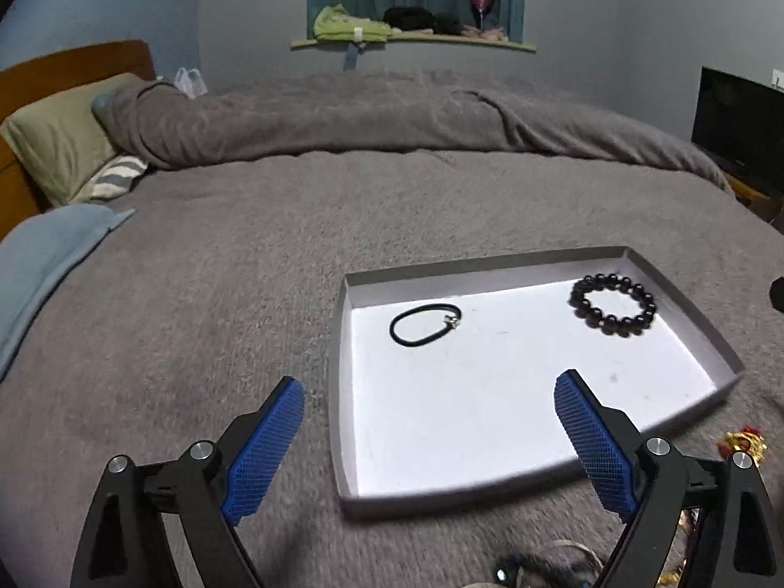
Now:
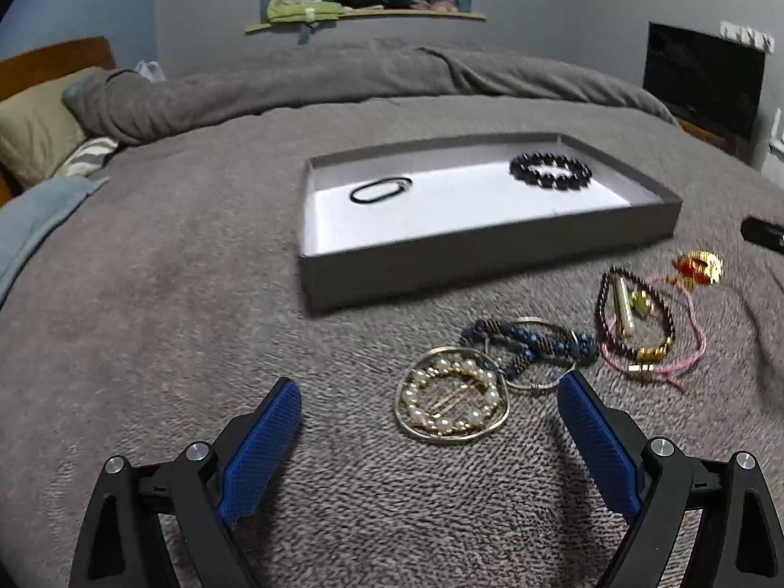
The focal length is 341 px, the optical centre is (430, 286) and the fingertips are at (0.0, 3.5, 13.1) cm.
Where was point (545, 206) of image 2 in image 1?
[605, 365]
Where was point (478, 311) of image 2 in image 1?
[517, 531]
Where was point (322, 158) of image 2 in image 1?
[359, 275]
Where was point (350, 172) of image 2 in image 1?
[391, 290]
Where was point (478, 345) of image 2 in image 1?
[511, 575]
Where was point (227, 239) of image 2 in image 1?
[252, 372]
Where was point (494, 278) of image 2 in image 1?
[539, 491]
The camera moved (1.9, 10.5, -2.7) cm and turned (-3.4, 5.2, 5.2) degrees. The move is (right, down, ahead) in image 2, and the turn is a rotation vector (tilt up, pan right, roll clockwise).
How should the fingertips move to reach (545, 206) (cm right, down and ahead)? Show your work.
Match in image 1: (605, 365)
Lens distortion: too large to triangulate
Depth by eye ≈ 27.7 cm
Right of the camera ≈ 9.9 cm
Down from the camera ≈ -7.0 cm
Offset = (right, down, depth) − fingertips = (9.9, -7.0, 27.7) − (0.0, 3.5, 13.1) = (9.9, -10.5, 14.6) cm
Between the fingers? no
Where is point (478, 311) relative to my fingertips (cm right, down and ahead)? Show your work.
Match in image 1: (517, 531)
Lens distortion: too large to triangulate
Depth by eye ≈ 17.9 cm
Right of the camera = (x − centre x) × depth ÷ focal length = (478 − 430) × 17.9 ÷ 341 = 2.5 cm
Down from the camera = (y − centre y) × depth ÷ focal length = (311 − 286) × 17.9 ÷ 341 = 1.3 cm
Offset = (right, down, depth) − fingertips = (2.5, 1.3, 17.9) − (0.0, 3.5, 13.1) = (2.5, -2.2, 4.8) cm
Between the fingers? no
